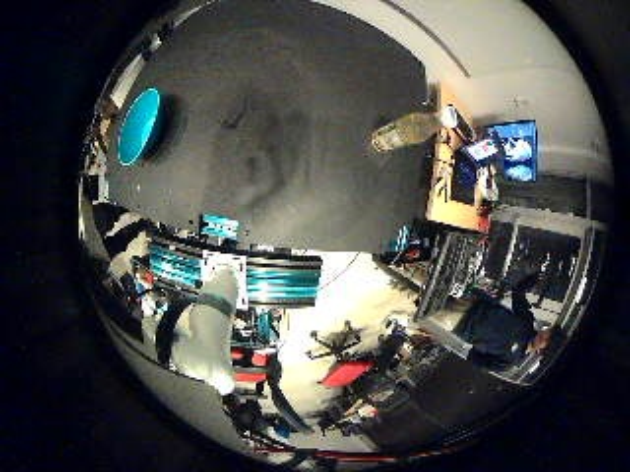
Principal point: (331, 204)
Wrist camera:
Prompt: Let me know the depth of the table near (276,138).
Options: 31.0 centimeters | 57.1 centimeters | 9.1 centimeters | 16.8 centimeters
Response: 31.0 centimeters

Prompt: Going by depth from the camera, is the spot at (388,223) the nearer one relative to the spot at (426,77)?
Options: No | Yes
Response: Yes

Prompt: Would the spot at (377,120) be more than 30 centimeters from the camera in this shot?
Options: Yes | No
Response: Yes

Prompt: Between the spot at (251,294) and the spot at (219,187), which is further from where the shot was taken?
Options: the spot at (251,294) | the spot at (219,187)
Response: the spot at (251,294)

Prompt: Give me the range from the camera to the spot at (359,181).
Options: 40.1 centimeters | 72.1 centimeters
Response: 40.1 centimeters

Prompt: the depth at the spot at (384,282)?
Options: 296.8 centimeters | 150.8 centimeters | 76.6 centimeters
Response: 150.8 centimeters

